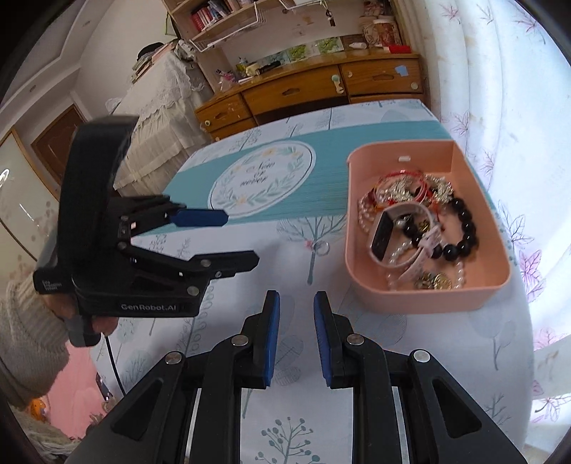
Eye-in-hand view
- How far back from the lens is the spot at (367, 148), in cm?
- About 22.4 centimetres.
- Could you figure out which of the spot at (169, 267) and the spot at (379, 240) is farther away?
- The spot at (379, 240).
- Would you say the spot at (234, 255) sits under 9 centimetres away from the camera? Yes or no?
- No.
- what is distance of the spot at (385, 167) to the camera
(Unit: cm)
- About 24.1 centimetres.
